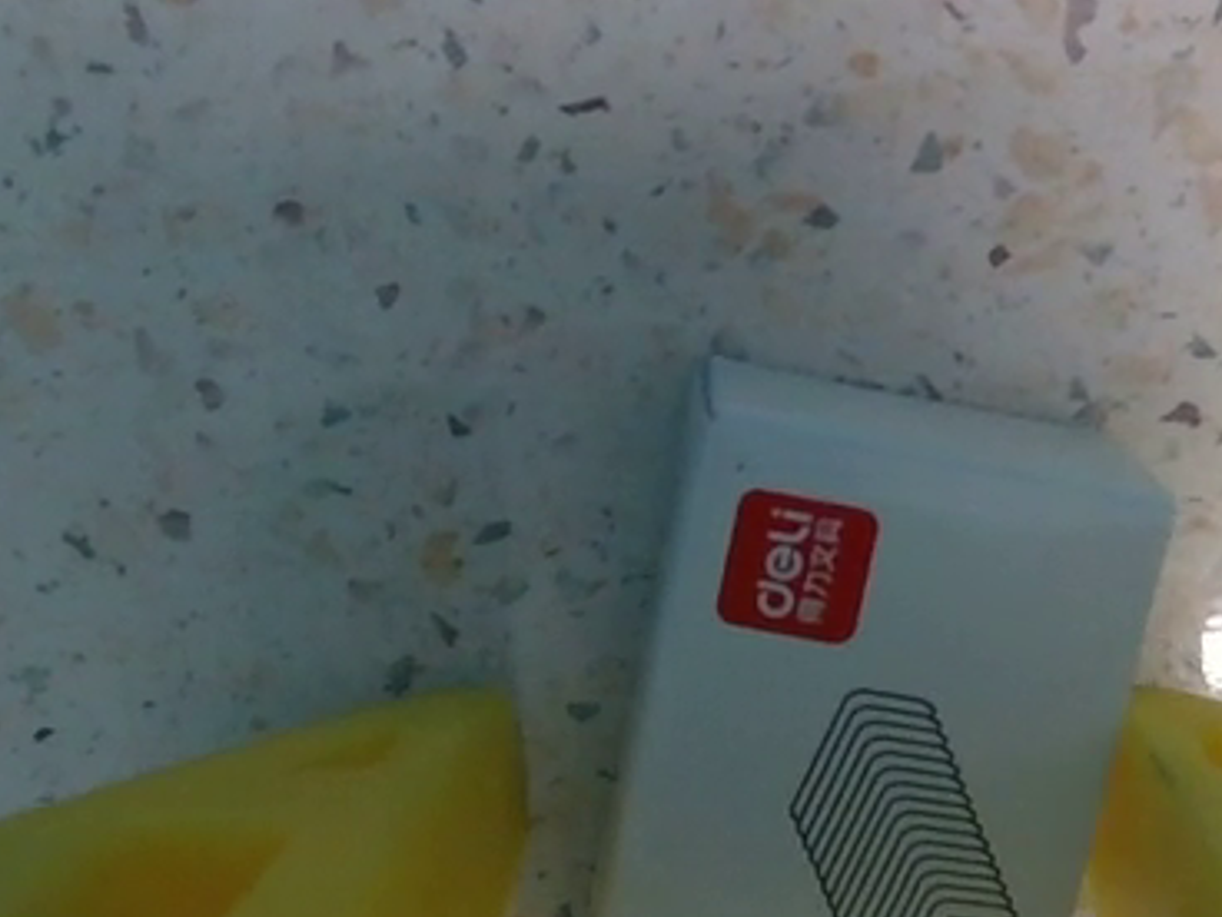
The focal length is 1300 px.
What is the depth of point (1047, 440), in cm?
8.9
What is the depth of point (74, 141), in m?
0.086
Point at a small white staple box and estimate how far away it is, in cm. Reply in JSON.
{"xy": [904, 593], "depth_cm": 8.2}
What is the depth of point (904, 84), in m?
0.090
